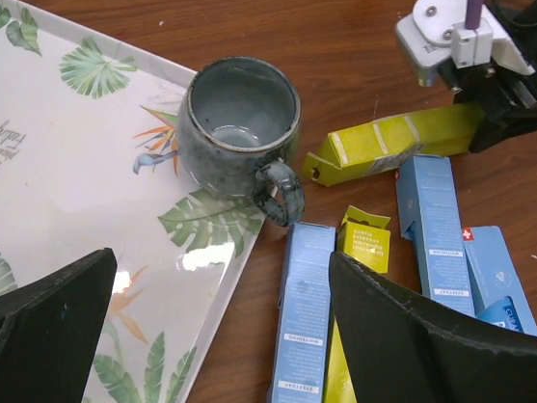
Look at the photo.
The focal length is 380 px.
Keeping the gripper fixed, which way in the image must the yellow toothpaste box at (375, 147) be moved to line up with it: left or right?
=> left
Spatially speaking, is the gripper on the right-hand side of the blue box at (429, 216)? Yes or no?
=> No
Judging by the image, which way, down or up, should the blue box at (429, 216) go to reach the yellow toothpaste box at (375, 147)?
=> up
